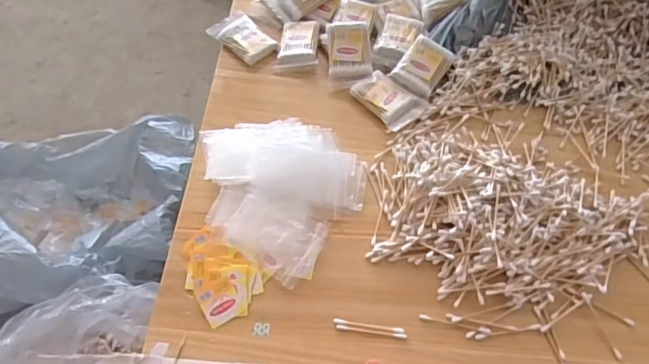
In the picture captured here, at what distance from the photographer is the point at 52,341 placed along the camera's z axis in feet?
2.55

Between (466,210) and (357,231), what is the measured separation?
117 millimetres

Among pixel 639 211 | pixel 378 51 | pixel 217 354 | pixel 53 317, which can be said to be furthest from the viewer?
pixel 53 317

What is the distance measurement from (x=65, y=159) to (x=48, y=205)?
13.3cm

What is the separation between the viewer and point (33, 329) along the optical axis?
76.0 centimetres

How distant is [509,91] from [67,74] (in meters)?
1.18

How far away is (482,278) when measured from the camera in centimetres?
51.6

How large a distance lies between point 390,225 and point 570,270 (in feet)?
0.61

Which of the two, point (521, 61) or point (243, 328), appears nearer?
point (243, 328)

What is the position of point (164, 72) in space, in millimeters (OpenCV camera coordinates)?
(-427, -291, 1373)

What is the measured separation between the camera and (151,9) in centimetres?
151.8

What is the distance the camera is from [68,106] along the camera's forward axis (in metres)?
1.31

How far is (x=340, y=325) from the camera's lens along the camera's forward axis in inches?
19.90

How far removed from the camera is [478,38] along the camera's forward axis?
0.67 m

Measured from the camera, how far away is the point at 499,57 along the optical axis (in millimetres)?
652

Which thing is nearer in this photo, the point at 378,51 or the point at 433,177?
the point at 433,177

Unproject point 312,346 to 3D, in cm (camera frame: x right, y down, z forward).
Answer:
(-1.2, 15.9, 49.6)

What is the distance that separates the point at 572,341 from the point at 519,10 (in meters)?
0.46

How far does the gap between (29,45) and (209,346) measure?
1.30 meters

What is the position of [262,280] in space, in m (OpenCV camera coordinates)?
(-0.064, 0.101, 0.527)

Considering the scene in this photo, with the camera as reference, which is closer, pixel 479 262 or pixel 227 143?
pixel 479 262

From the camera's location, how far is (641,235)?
0.54 meters

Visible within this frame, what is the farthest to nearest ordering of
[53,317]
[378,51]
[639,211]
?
[53,317], [378,51], [639,211]
